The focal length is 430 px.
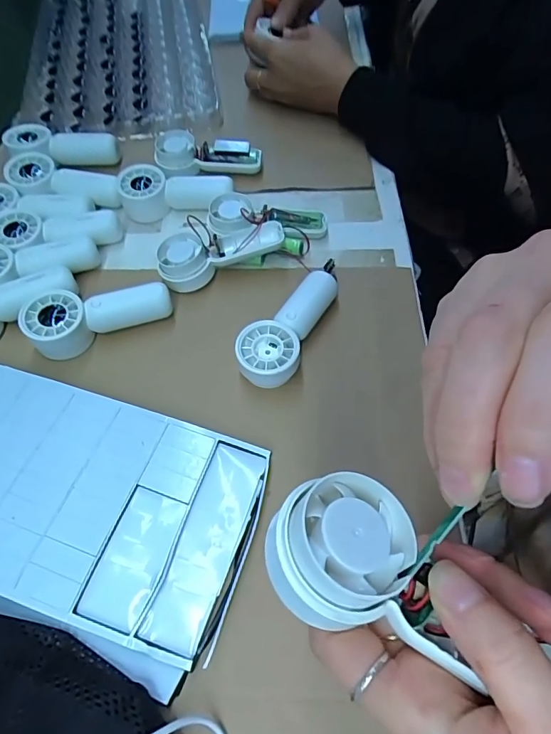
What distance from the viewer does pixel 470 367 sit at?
110 mm

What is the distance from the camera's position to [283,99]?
507 millimetres

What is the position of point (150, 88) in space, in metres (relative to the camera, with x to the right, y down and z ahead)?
(-0.153, -0.341, 0.530)

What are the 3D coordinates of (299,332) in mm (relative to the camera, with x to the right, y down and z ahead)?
(18, -26, 332)

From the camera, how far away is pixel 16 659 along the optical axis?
0.737ft

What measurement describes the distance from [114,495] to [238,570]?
0.09m

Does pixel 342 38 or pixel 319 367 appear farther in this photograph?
pixel 342 38

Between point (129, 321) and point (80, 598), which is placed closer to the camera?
point (80, 598)

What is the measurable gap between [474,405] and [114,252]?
15.25 inches

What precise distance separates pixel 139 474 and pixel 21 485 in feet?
0.24

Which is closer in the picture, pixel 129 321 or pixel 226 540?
pixel 226 540

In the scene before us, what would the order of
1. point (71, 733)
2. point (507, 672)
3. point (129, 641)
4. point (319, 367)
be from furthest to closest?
point (319, 367) > point (129, 641) > point (71, 733) > point (507, 672)

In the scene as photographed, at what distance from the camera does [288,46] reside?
458mm

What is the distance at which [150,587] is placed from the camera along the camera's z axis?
255 millimetres

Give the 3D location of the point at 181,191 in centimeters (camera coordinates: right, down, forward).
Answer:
(-9.0, -17.0, 41.9)

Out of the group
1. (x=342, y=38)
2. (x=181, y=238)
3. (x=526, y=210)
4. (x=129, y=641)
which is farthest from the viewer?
(x=342, y=38)

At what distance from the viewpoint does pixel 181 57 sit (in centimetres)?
56.6

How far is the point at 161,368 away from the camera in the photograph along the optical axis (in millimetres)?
351

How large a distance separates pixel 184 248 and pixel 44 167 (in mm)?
186

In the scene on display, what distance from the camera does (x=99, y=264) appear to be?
0.40 m

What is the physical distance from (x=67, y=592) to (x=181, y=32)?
691 mm

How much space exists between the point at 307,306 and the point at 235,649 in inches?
9.14

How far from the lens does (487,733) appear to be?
11.9 centimetres
